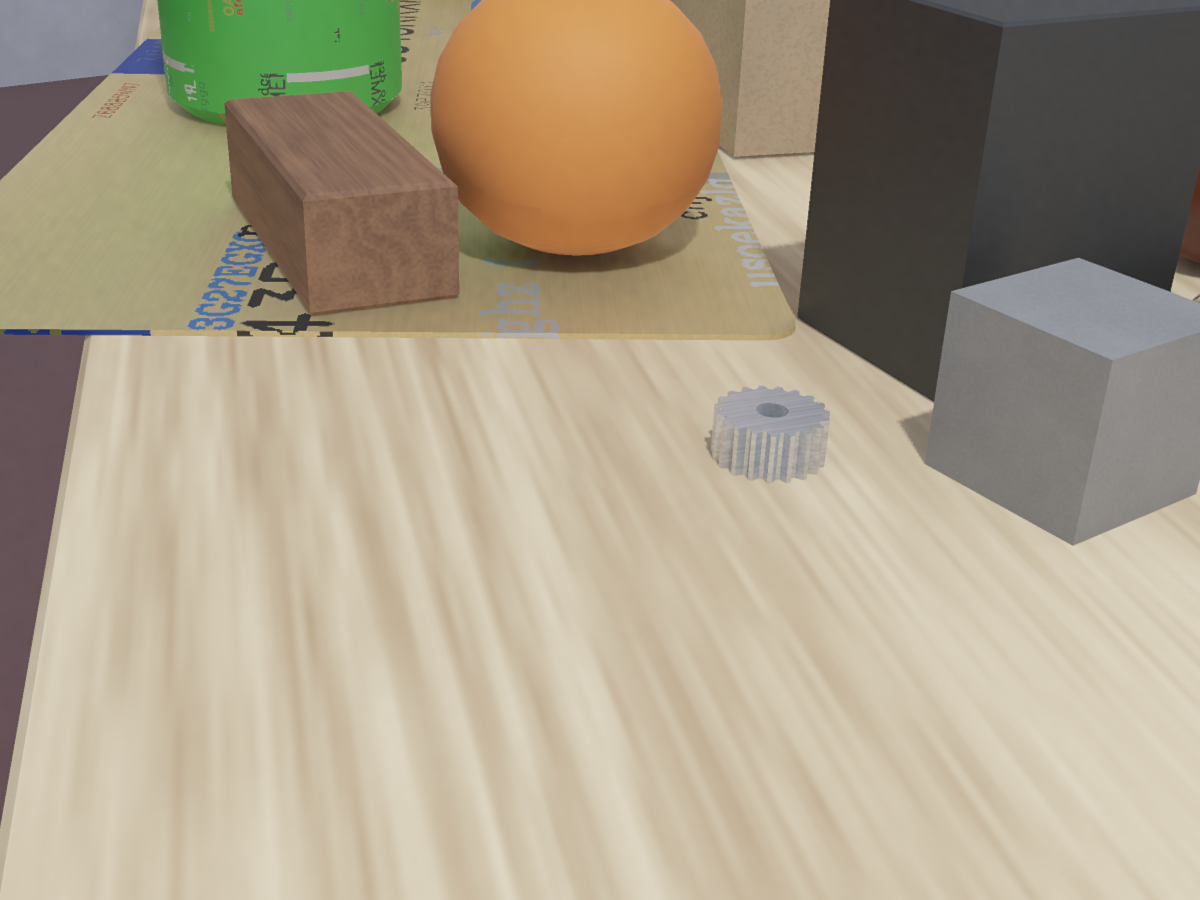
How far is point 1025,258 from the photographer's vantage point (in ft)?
1.070

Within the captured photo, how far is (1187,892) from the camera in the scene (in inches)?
7.87

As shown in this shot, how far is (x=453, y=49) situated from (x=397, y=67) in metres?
0.165

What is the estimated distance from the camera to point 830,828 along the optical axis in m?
0.209

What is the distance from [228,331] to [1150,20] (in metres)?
0.225

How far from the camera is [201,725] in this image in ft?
0.737

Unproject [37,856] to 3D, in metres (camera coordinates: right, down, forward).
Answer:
(-0.077, 0.056, 0.199)

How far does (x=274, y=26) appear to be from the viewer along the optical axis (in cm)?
49.8

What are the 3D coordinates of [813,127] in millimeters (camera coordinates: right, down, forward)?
(76, -114, 512)

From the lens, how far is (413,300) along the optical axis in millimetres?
376

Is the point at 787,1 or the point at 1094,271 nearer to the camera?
the point at 1094,271

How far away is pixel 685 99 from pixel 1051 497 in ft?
0.500

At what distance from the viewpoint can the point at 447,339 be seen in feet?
1.185

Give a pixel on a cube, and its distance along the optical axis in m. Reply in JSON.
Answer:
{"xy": [1070, 397], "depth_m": 0.273}

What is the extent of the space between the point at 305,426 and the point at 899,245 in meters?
0.142

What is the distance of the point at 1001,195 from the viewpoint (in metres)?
0.314

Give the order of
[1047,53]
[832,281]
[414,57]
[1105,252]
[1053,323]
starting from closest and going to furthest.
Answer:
[1053,323], [1047,53], [1105,252], [832,281], [414,57]

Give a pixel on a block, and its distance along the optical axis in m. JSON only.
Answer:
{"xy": [343, 202], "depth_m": 0.356}

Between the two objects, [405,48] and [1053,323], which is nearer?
[1053,323]
